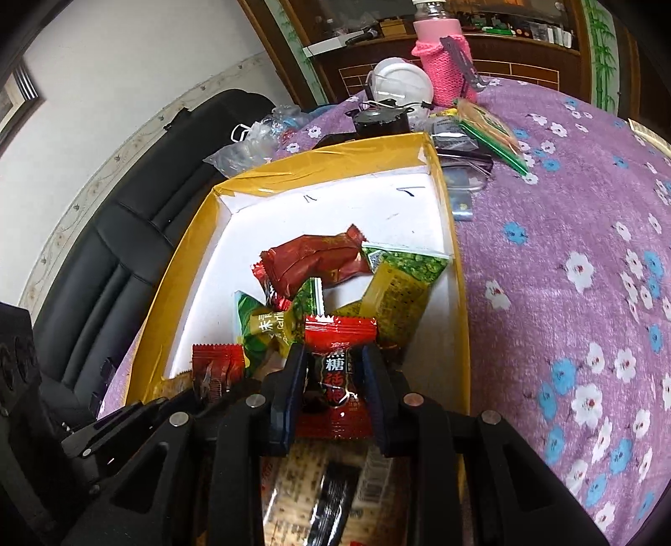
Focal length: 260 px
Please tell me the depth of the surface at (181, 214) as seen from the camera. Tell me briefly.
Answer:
87.4 cm from the camera.
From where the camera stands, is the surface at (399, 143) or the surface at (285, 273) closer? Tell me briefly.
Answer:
the surface at (285, 273)
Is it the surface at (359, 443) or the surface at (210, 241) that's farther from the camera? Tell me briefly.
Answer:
Probably the surface at (210, 241).
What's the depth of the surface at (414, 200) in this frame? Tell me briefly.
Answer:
Maybe 19.3 cm.
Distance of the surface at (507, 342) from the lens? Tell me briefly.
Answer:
The camera is 11.9 cm from the surface at (507, 342).
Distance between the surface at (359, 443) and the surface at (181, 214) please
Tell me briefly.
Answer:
Roughly 105.2 cm in a straight line.
